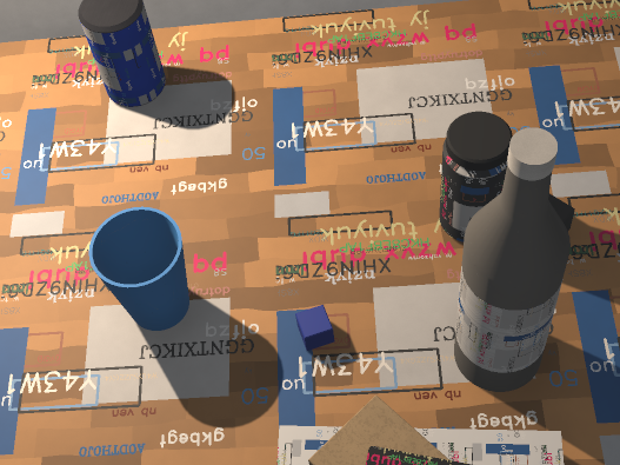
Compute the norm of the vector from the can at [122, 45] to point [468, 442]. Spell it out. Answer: Fifty-one centimetres.
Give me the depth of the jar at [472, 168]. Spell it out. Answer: Eighty-seven centimetres.
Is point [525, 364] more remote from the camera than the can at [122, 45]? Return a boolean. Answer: False
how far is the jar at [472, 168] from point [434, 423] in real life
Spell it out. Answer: Twenty-two centimetres.
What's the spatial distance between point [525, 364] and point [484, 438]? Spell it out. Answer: Seven centimetres.
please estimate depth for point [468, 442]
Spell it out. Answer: Eighty-three centimetres.
